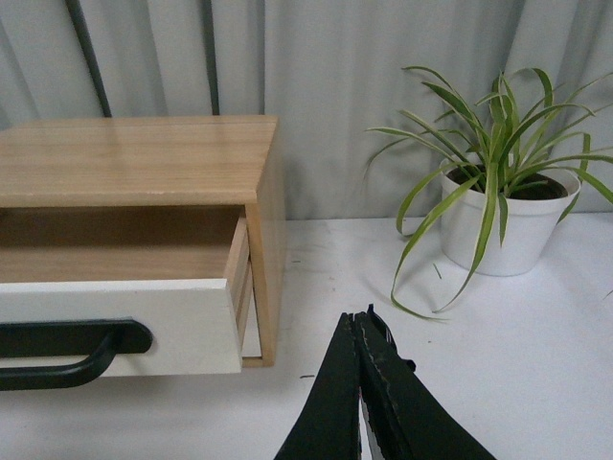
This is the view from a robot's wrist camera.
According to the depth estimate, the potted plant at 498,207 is 45.0 cm from the camera.
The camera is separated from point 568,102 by 54.5 cm.
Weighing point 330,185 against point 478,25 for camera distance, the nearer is point 478,25.
